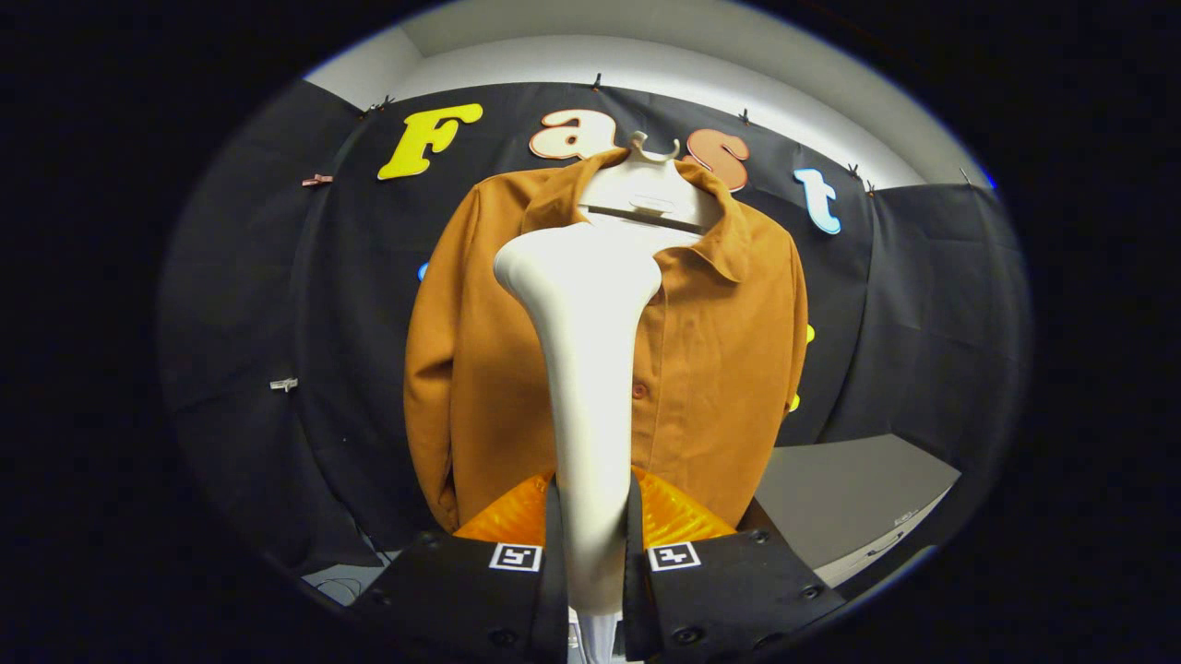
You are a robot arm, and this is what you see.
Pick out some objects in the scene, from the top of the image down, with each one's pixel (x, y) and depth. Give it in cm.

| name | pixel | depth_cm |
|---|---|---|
| white plastic hanger | [647, 188] | 27.3 |
| brown button-up shirt | [719, 357] | 27.9 |

